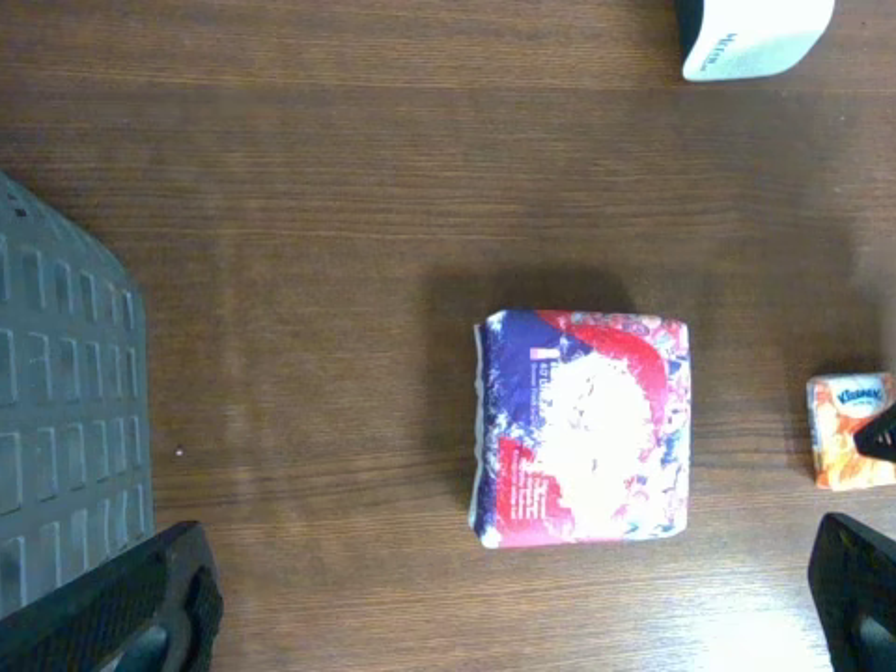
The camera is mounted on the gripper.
**Question:** Is the grey crate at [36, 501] left or right of the robot hand?
[a] left [b] right
**Answer:** a

**Question:** gripper pushed 20 centimetres where it points... still short of the grey crate?
[a] Yes [b] No
**Answer:** b

